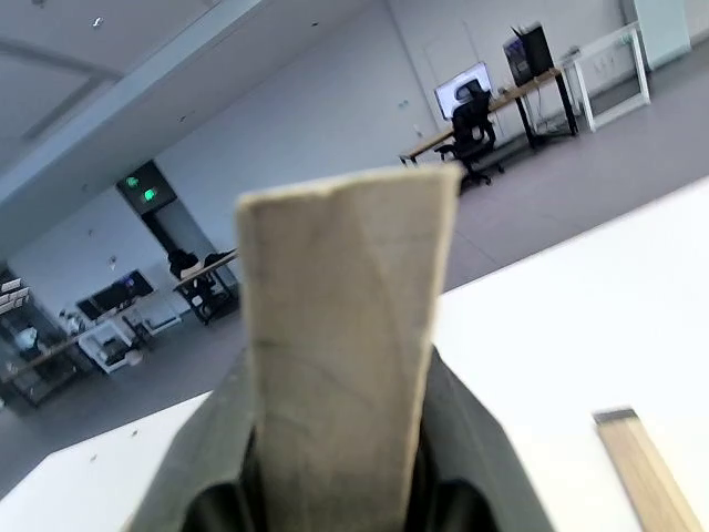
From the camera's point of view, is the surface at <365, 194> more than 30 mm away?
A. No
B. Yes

B

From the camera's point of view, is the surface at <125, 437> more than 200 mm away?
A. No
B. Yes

B

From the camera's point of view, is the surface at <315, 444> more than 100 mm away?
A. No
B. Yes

A

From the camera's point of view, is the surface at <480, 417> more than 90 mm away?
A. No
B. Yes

A

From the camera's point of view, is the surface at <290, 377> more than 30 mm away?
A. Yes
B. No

A

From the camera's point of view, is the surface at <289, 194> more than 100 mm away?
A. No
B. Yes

A

